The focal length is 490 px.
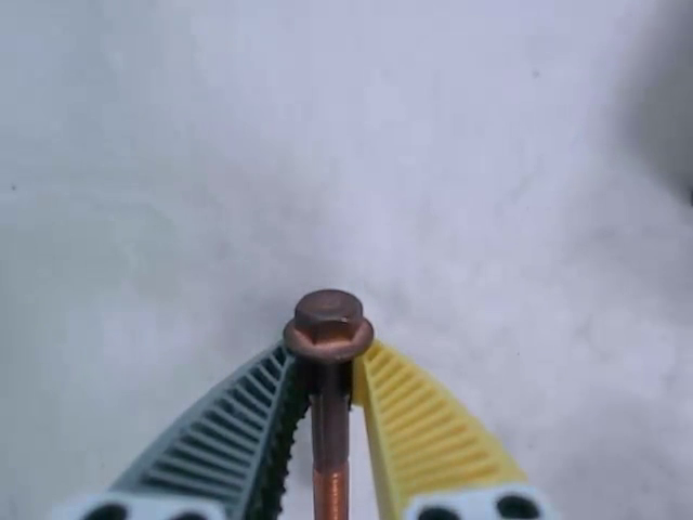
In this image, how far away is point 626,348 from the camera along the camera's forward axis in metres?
0.153

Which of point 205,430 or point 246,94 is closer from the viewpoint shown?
point 205,430

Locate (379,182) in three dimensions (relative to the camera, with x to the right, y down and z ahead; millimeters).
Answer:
(10, -24, 154)

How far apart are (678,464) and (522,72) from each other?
13.3cm

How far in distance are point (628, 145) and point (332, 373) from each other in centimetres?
11.3

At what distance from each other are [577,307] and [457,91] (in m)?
0.077

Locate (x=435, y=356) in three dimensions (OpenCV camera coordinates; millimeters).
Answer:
(29, 31, 157)

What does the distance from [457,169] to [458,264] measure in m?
0.030

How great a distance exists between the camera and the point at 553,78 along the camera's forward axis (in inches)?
5.85

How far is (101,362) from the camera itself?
6.40 inches

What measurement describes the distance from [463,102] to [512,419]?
0.332 ft

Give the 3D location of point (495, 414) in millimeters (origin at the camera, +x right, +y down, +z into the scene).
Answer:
(48, 49, 157)

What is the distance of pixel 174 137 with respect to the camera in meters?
0.156

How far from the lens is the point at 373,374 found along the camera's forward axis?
112 millimetres

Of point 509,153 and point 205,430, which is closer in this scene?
point 205,430

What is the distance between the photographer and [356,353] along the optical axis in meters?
0.115

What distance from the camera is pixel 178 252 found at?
0.520 ft

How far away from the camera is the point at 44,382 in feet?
0.539

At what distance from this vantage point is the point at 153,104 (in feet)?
0.510
